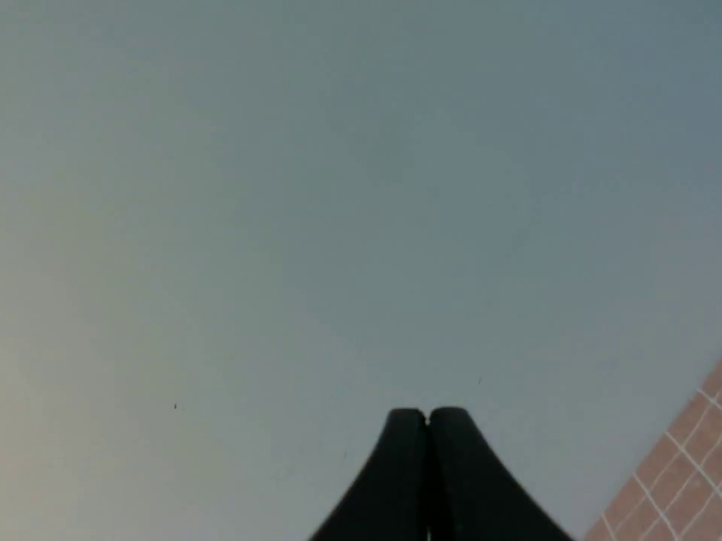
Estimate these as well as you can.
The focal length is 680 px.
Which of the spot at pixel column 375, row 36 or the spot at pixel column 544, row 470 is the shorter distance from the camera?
spot at pixel column 375, row 36
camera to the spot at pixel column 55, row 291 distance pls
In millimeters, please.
556
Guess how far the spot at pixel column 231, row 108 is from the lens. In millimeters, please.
508
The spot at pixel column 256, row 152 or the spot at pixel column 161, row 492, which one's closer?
spot at pixel column 256, row 152
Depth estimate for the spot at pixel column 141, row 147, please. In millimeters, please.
521
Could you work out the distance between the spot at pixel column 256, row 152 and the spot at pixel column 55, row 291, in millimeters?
196
